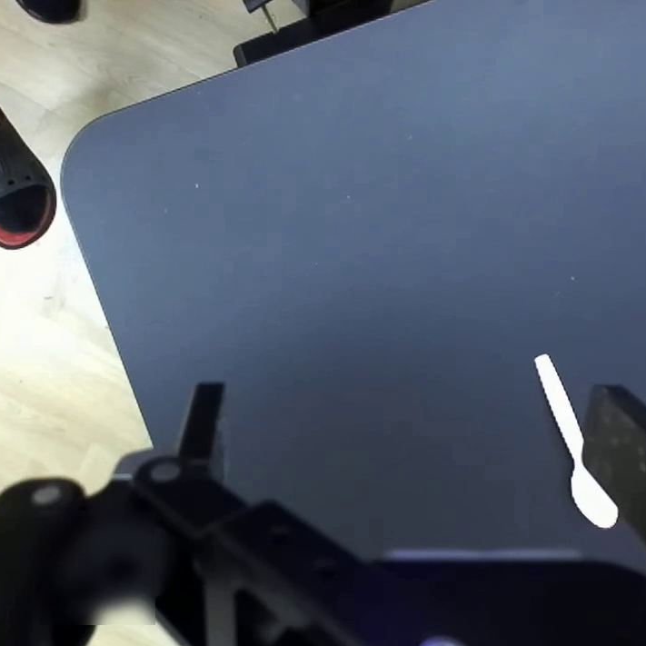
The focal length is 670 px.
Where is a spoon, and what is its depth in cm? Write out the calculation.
Pixel: (569, 427)
Edges: (536, 369), (606, 528)
Size in the image = sqrt((606 - 536)**2 + (528 - 369)**2) = 174 px
Actual size ~ 14.5 cm
Depth = focal length * actual size / size in the image = 670 * 14.5 / 174 = 55.8 cm
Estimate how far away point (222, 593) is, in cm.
9.6
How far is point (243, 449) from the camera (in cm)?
54.6
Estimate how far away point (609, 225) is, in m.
0.49
